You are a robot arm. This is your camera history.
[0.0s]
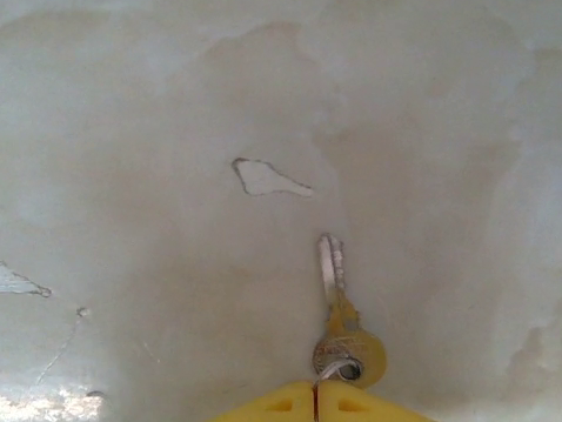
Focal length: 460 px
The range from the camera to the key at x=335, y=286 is 9.8 centimeters.
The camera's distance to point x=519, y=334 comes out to 10.5 centimeters.
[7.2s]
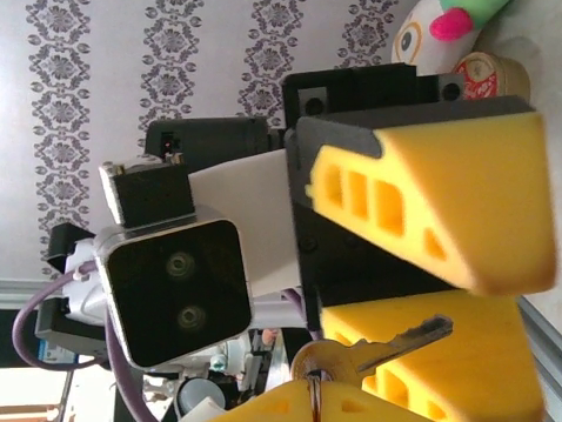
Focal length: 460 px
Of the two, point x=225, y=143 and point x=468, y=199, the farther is point x=225, y=143.
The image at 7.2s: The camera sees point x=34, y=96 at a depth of 63.8 centimeters.
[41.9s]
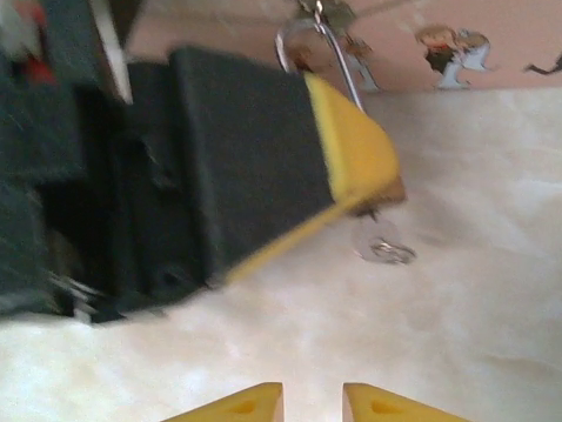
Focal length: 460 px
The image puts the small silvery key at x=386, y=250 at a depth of 18.1 centimeters.
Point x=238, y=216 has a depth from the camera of 10.8 centimeters.
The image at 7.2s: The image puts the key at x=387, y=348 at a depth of 10.3 centimeters.
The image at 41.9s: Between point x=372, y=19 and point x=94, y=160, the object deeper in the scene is point x=372, y=19.
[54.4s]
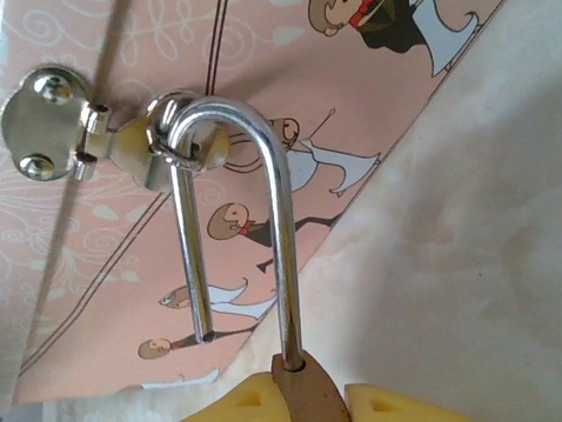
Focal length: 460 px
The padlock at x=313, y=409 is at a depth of 7.6 centimeters.
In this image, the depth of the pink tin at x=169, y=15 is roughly 8.0 centimeters.
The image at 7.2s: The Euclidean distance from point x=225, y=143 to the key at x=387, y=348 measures 14.2 centimeters.
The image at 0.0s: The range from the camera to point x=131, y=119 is 9.0 centimeters.
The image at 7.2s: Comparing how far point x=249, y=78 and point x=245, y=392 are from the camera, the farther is point x=245, y=392.
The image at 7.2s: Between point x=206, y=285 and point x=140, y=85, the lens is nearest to point x=206, y=285.
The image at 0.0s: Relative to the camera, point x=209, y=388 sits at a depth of 9.7 centimeters.
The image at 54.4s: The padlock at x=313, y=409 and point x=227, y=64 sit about 6.4 centimeters from each other.
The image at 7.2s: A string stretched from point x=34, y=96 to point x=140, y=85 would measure 13.6 centimeters.
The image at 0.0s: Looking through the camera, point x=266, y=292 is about 9.6 centimeters away.
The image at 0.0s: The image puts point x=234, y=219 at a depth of 9.4 centimeters.
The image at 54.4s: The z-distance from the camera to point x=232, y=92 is 9.4 centimeters.
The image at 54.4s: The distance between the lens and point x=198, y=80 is 9.0 centimeters.
